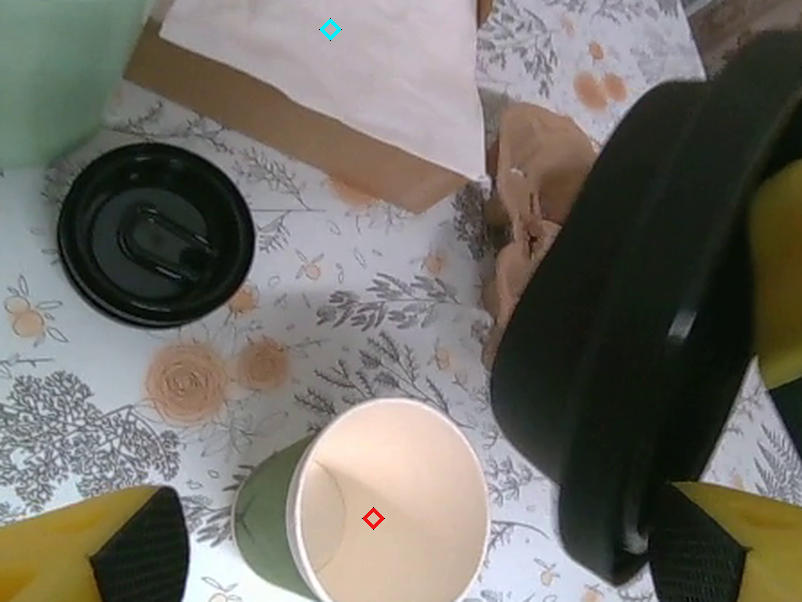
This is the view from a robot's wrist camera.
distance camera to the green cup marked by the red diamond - 35.2 cm.
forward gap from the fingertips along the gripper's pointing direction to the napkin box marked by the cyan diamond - 36.6 cm.
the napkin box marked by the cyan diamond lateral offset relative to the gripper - Left by 4.8 cm.
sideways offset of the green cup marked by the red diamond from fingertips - Left by 1.9 cm.
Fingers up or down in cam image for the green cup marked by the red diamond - Down.
